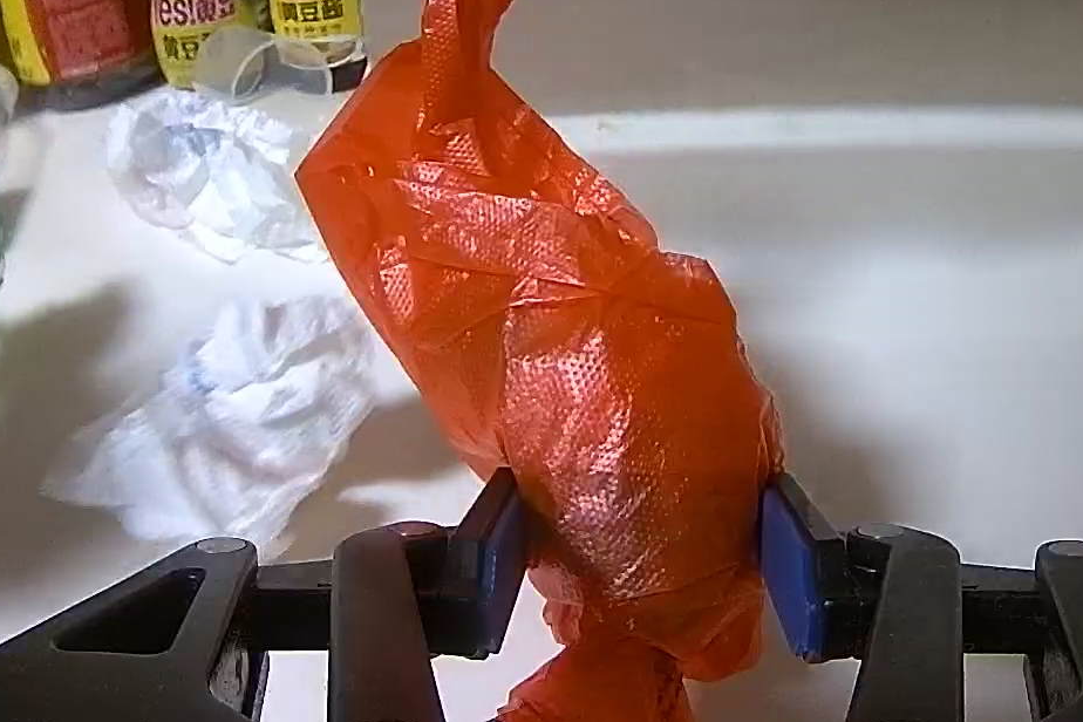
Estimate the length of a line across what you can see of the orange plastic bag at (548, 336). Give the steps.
Physical size ≈ 5.5 cm
Edge pixels: (418, 385), (714, 274)
Apparent size = √((714 - 418)² + (385 - 274)²) = 316 px
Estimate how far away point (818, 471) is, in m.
0.25
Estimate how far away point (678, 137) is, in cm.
29.2
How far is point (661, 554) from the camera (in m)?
0.13
